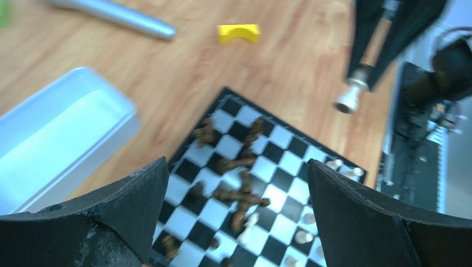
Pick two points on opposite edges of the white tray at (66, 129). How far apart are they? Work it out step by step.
Physical span ≈ 11.9 cm
Opposite edges: (17, 105), (85, 179)
Span in pixels = √((85 - 17)² + (179 - 105)²) = 100 px
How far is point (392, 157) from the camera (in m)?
0.447
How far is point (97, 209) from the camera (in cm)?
7.3
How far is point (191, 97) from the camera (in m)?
0.407
